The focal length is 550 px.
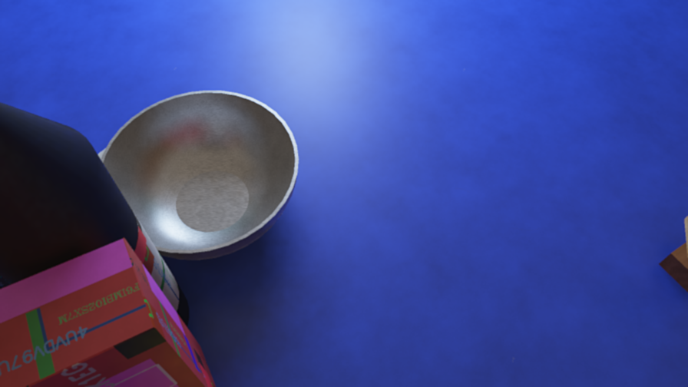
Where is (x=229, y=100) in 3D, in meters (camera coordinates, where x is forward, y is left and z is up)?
(0.575, 0.120, 0.098)

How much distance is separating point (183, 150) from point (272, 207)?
12.7cm

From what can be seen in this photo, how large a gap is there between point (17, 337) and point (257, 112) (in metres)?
0.337

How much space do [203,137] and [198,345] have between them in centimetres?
22.7

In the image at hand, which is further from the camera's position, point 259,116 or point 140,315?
point 259,116

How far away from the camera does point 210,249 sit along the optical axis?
47.1 centimetres

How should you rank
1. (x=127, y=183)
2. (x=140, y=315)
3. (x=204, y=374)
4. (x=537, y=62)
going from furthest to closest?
(x=537, y=62) > (x=127, y=183) > (x=204, y=374) > (x=140, y=315)

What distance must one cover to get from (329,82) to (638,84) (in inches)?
15.07

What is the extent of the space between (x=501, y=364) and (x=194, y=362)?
268mm

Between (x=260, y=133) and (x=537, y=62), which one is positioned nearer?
(x=260, y=133)

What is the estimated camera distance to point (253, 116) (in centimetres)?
57.8

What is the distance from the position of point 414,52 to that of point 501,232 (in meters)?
0.272

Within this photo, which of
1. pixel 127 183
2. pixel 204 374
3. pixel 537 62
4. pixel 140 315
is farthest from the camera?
pixel 537 62

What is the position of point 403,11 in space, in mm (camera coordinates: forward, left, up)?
(747, -81, 249)

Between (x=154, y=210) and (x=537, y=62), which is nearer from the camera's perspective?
(x=154, y=210)

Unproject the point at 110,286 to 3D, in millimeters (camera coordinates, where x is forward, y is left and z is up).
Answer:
(303, 129, -51)

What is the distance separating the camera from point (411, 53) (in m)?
0.703

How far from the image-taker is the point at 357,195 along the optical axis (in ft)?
1.920

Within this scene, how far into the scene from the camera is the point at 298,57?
69.7 cm

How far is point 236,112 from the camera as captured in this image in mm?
584

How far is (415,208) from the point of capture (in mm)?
577

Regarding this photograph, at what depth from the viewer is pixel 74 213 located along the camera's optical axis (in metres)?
0.302

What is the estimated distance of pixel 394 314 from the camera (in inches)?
20.23
